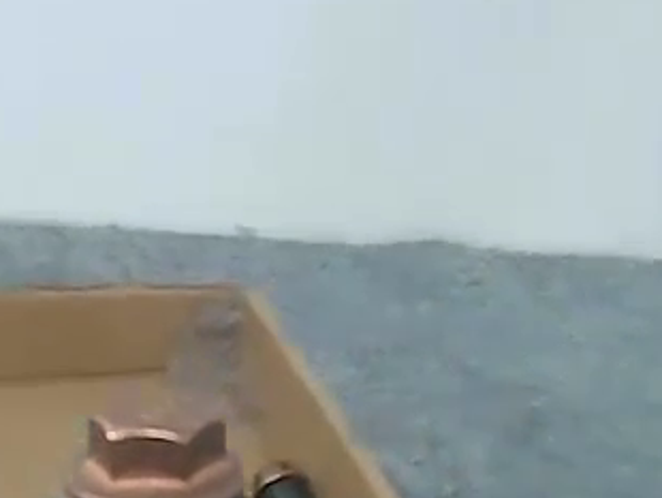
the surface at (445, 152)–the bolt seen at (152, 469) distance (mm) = 523
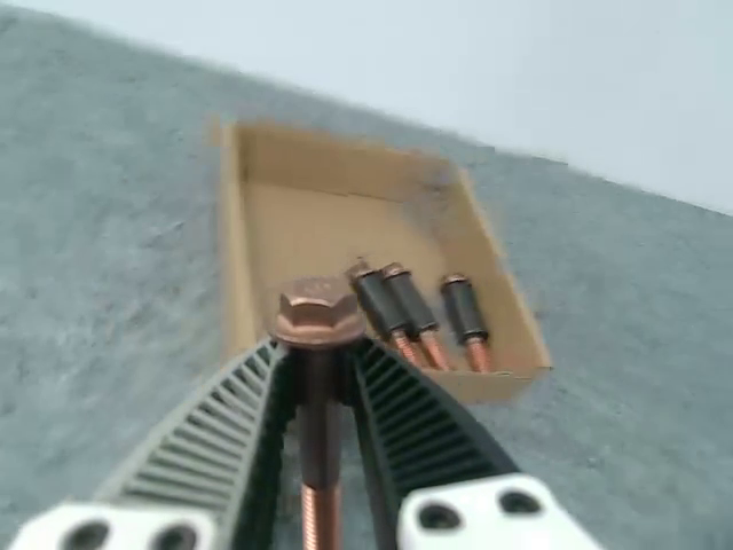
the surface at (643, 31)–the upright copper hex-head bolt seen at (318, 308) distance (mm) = 491
